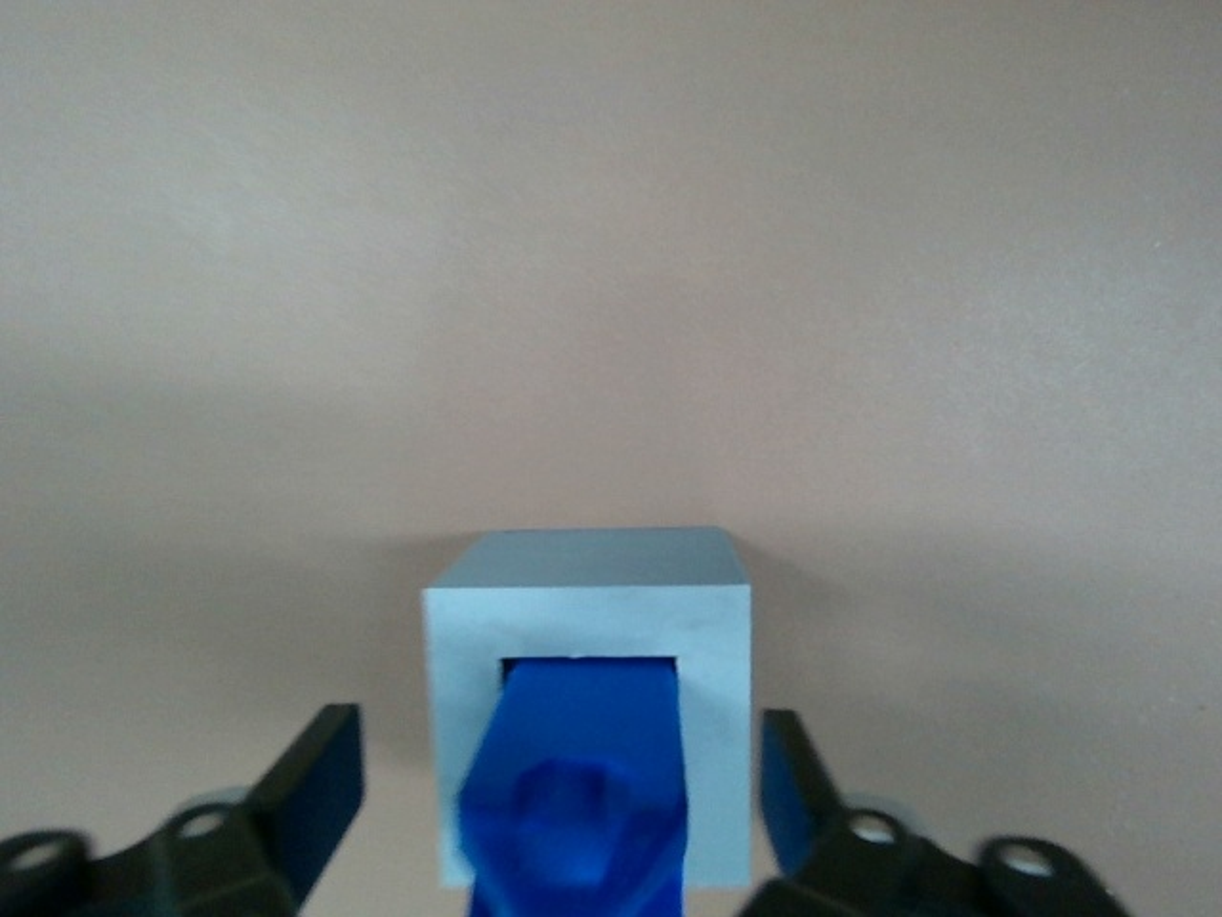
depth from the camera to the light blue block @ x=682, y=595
The camera is 20.8 cm from the light blue block @ x=682, y=595.
